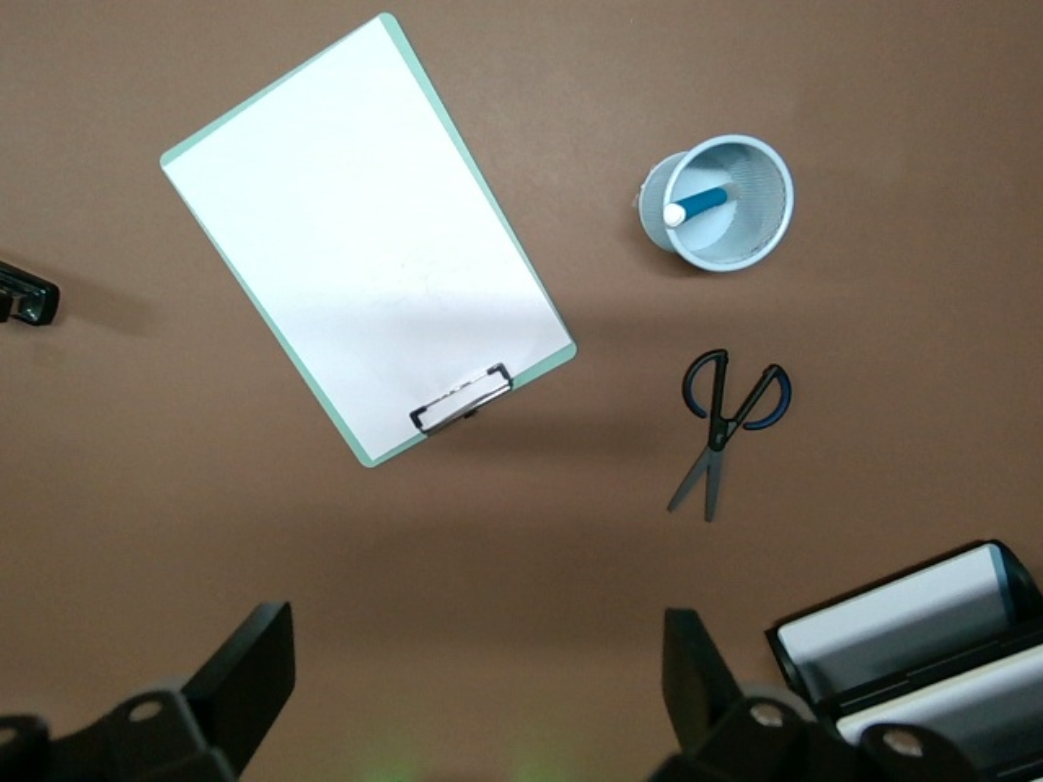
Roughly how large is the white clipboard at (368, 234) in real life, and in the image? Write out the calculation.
Real size ≈ 30.4 cm
Opposite edges: (273, 85), (478, 404)
Size in pixels = sqrt((478 - 273)^2 + (404 - 85)^2) = 379 px
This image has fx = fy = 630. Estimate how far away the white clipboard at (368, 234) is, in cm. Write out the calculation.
Depth = focal length * real size / size in pixels = 630 * 30.4 / 379 = 50.5 cm
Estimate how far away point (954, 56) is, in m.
0.494
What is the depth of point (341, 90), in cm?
49.3
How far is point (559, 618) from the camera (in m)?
0.623
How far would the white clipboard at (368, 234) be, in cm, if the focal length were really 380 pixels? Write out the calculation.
Depth = focal length * real size / size in pixels = 380 * 30.4 / 379 = 30.5 cm
